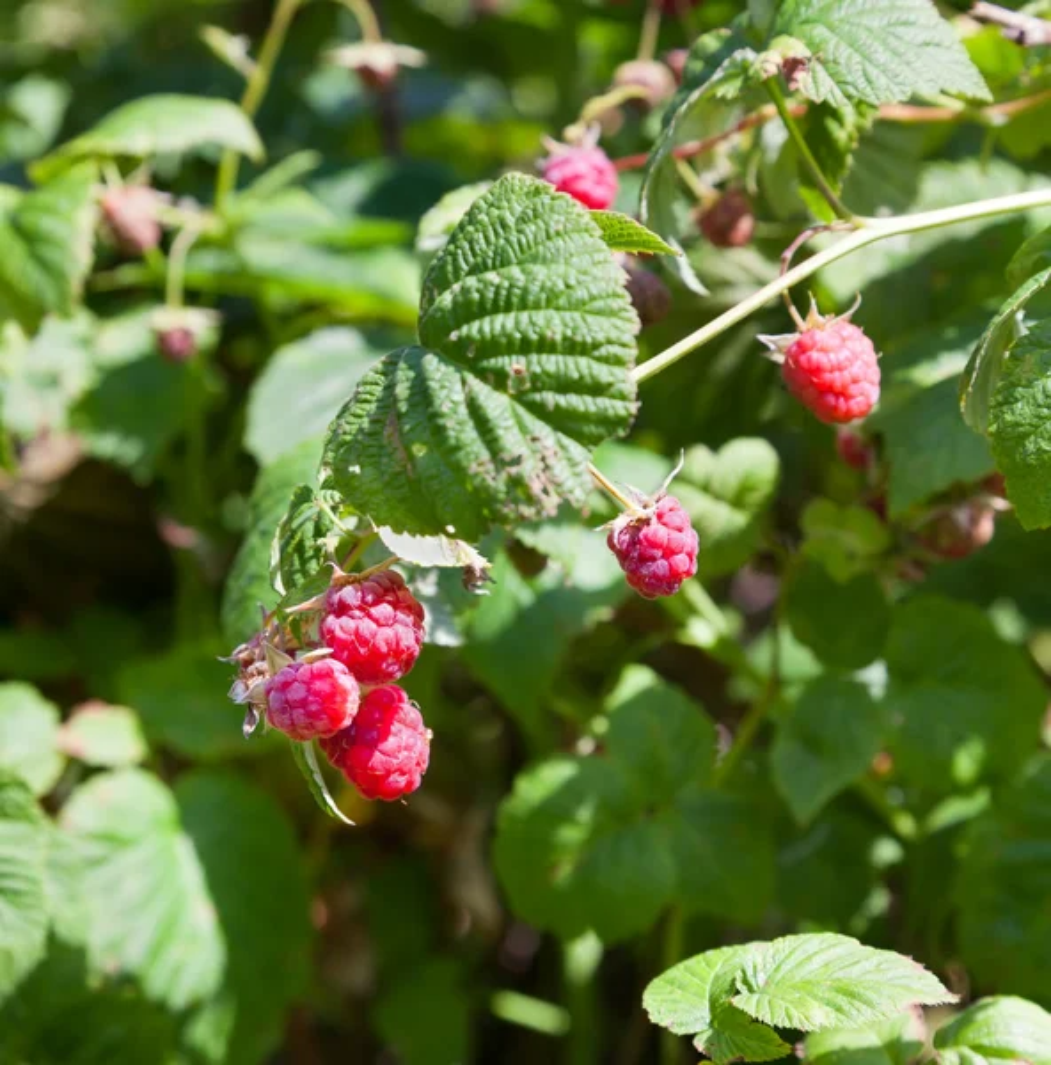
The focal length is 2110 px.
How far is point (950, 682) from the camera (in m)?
0.48
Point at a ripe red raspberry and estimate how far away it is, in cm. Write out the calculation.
Position in the image: (382, 746)
Edge pixels: (371, 797), (396, 686)
Span in the image = √((396 - 371)² + (797 - 686)²) = 114 px
Actual span ≈ 1.8 cm
Depth = focal length · actual span / span in the image = 2110 · 1.8 / 114 = 33.3 cm
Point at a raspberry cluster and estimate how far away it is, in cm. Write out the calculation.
Position in the image: (350, 691)
Edge pixels: (357, 579), (366, 797)
Span in the image = √((366 - 357)² + (797 - 579)²) = 218 px
Actual span ≈ 3.4 cm
Depth = focal length · actual span / span in the image = 2110 · 3.4 / 218 = 32.9 cm
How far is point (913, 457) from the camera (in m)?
0.43
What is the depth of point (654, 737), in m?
0.48
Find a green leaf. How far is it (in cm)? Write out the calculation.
Position in the image: (494, 377)
Edge pixels: (405, 529), (586, 213)
Span in the image = √((586 - 405)² + (529 - 213)²) = 364 px
Actual span ≈ 5.7 cm
Depth = focal length · actual span / span in the image = 2110 · 5.7 / 364 = 33.0 cm
